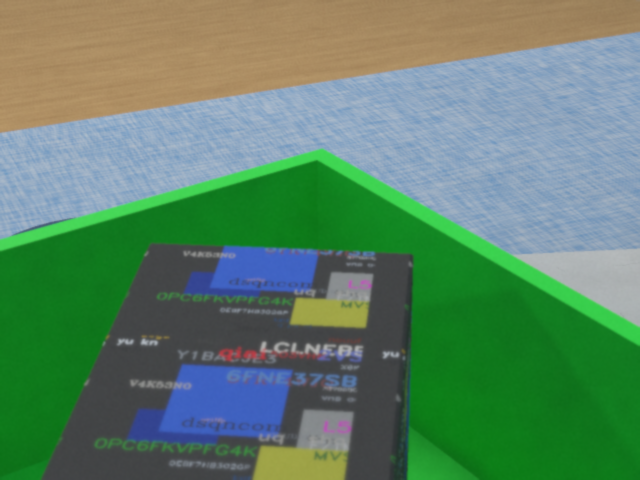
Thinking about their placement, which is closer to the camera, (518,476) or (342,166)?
(518,476)

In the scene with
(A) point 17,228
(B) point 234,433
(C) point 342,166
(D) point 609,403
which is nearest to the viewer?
(B) point 234,433

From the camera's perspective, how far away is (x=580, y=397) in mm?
347

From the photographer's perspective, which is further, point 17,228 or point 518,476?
point 17,228

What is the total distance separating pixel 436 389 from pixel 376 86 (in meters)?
0.32

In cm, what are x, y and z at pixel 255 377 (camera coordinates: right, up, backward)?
(-1.3, -2.8, -27.5)

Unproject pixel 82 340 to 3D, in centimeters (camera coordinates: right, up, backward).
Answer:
(-6.9, -2.9, -39.7)

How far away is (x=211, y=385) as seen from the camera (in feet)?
0.90

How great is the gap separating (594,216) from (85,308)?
248mm

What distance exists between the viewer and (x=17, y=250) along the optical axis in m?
0.37

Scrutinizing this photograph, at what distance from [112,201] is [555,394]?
0.27 m

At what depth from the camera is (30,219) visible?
56.2cm

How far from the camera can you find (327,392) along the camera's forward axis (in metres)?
0.27

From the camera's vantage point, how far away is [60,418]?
403mm

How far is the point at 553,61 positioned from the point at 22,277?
420 millimetres

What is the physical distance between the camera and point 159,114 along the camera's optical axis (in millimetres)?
664

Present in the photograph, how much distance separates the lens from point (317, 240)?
0.43 meters

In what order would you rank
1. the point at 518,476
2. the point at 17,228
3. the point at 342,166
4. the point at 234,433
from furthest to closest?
the point at 17,228, the point at 342,166, the point at 518,476, the point at 234,433

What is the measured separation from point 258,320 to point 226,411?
0.115ft

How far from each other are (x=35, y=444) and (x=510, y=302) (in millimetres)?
147

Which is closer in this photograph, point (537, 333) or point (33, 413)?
point (537, 333)

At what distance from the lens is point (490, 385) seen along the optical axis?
0.38 metres

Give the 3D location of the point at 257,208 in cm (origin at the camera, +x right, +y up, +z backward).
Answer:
(-1.9, 1.0, -41.6)
